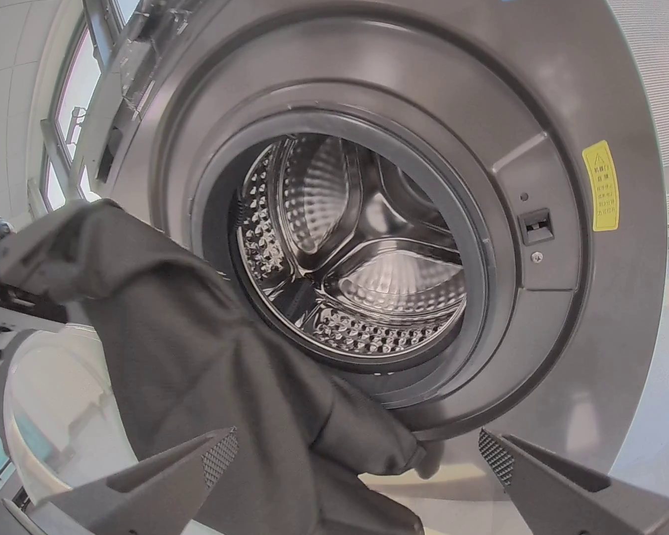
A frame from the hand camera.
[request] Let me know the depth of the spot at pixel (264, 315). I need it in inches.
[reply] Close to 14.8 inches.
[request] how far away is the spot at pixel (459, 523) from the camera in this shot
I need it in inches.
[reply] Looks like 11.0 inches.
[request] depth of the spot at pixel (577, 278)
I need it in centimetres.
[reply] Its depth is about 13.3 centimetres.
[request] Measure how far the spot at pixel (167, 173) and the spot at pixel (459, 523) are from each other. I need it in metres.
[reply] I'd say 0.671 metres.
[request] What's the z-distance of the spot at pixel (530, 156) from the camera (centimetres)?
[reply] Somewhere near 12.6 centimetres.
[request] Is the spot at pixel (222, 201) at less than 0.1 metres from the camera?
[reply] Nope.
